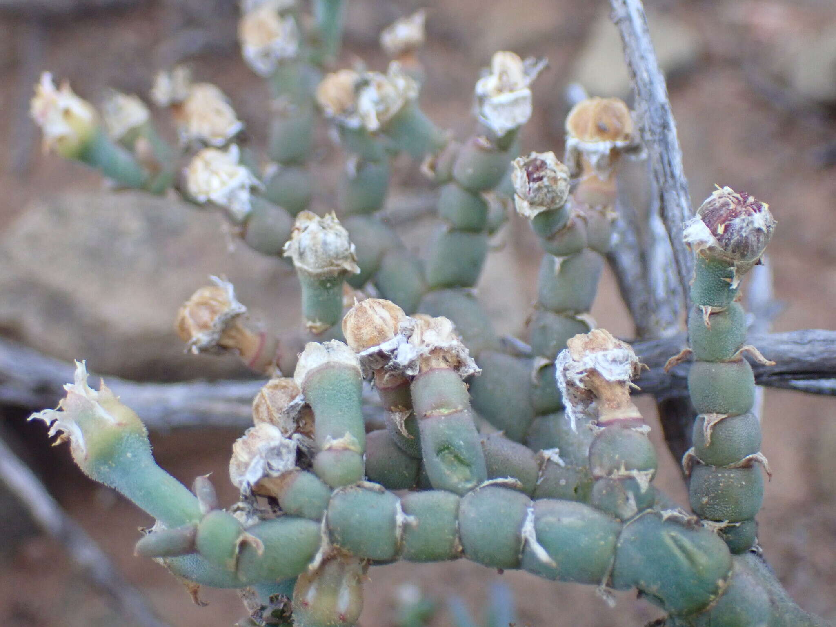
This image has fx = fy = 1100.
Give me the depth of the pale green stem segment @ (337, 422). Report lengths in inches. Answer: 3.7 in
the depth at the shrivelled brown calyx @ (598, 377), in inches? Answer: 3.8 in
